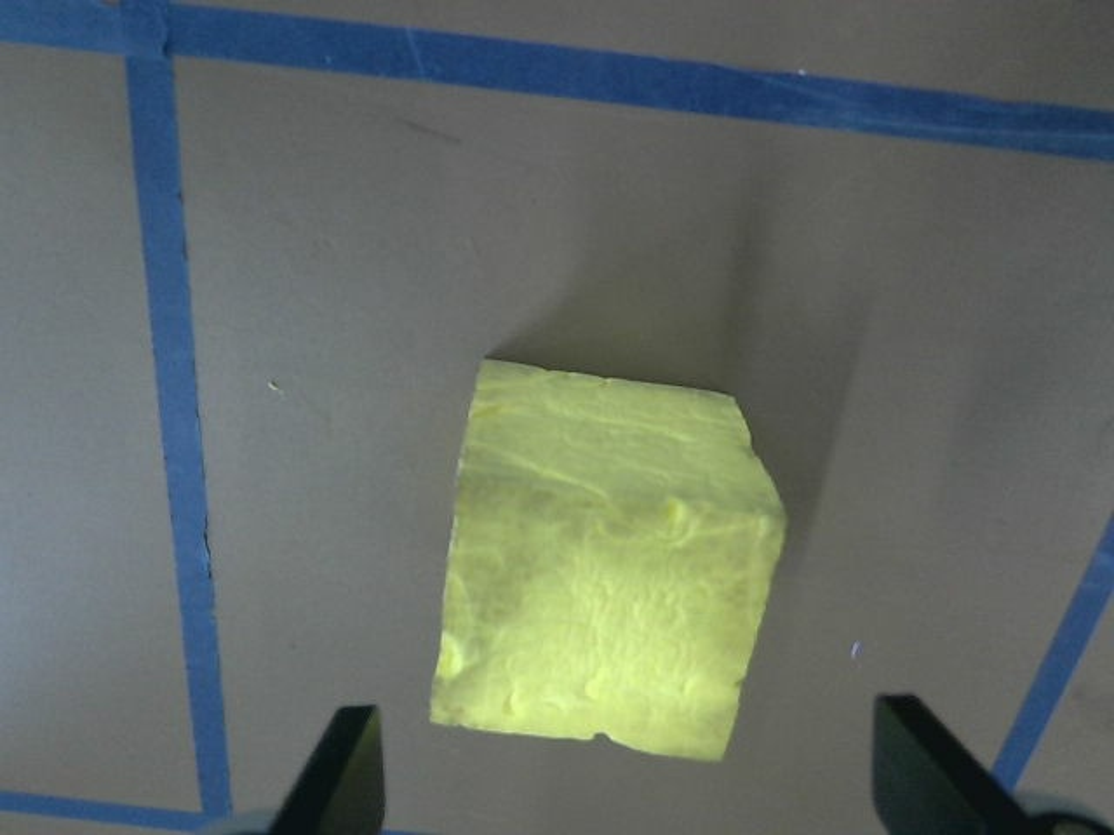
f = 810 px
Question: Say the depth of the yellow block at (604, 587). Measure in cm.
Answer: 15.0

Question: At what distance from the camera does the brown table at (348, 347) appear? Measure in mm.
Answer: 193

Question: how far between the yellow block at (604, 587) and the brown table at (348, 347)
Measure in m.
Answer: 0.088

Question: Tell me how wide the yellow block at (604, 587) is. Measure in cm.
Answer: 5.9

